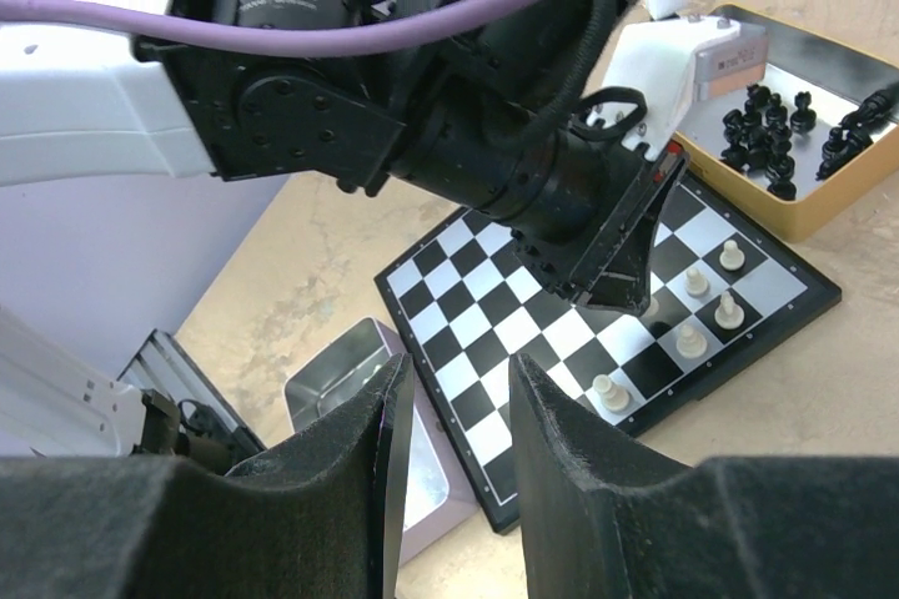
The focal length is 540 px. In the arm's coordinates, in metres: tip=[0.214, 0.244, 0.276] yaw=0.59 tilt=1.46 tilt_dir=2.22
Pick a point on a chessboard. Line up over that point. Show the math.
Chessboard: at (476, 315)
Going straight down, the gripper lands at: (666, 520)
Offset right in the picture ≈ -0.124 m
Offset up in the picture ≈ 0.177 m
Picture right, in the arm's axes = (cos(yaw), sin(yaw)) = (cos(0.59), sin(0.59)) = (0.831, 0.556)
Picture up, in the arm's axes = (-sin(yaw), cos(yaw)) = (-0.556, 0.831)
Move = offset right × picture right + offset up × picture up = -0.124 × (0.831, 0.556) + 0.177 × (-0.556, 0.831) = (-0.201, 0.078) m
New position = tip + move = (0.214, 0.244) + (-0.201, 0.078) = (0.013, 0.322) m
Length of the move = √((-0.201)² + 0.078²) = 0.216 m
Lined up already (within 0.02 m)? 0.216 ≥ 0.02, so no
